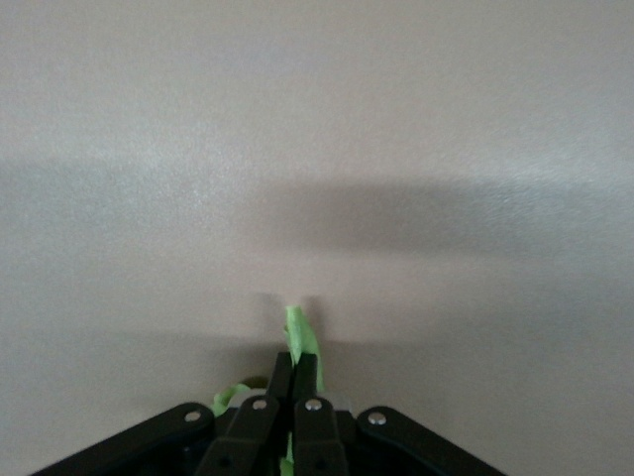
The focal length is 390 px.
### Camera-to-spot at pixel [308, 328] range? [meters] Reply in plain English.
0.162 m or so.

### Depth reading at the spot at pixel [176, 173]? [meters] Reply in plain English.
The camera is 0.158 m from the spot at pixel [176, 173].

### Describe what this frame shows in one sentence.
A black two-fingered gripper with a thin, light green item between its fingertips, in front of a plain, slightly shiny greyish surface with soft shadows.

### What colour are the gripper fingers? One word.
Black

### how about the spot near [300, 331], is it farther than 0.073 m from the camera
Yes

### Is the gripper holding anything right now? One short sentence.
Yes, it's gripping something thin, floppy and light green.

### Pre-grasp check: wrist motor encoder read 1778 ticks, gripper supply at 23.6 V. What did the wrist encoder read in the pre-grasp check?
1778 ticks

